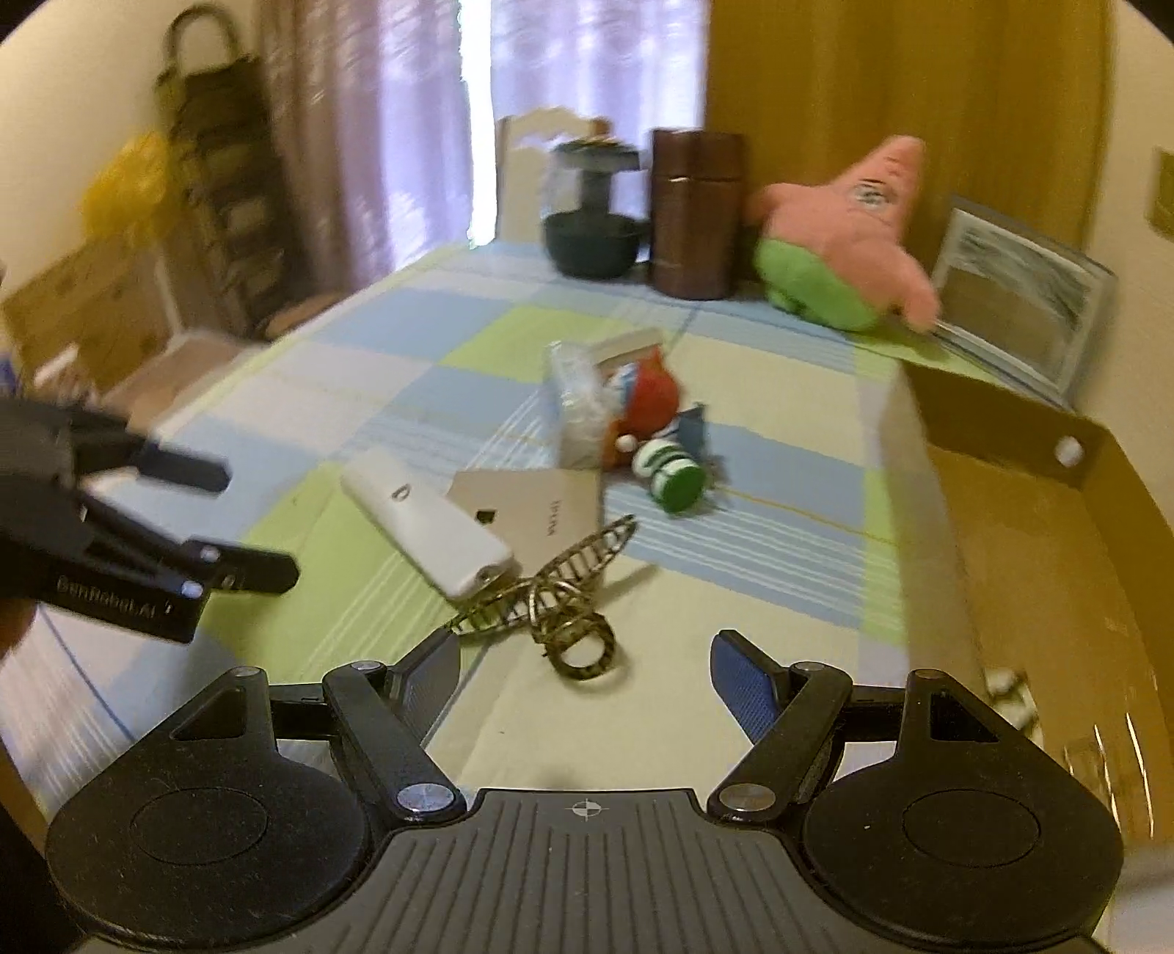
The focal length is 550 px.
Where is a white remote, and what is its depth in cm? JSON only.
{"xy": [454, 551], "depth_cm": 26.2}
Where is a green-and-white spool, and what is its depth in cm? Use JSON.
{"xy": [662, 461], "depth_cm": 30.2}
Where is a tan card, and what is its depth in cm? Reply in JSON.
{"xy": [540, 511], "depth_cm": 29.9}
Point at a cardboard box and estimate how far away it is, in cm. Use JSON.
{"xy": [1037, 548], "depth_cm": 27.8}
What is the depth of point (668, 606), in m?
0.261
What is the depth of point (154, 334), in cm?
115.0
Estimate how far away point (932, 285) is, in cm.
49.5
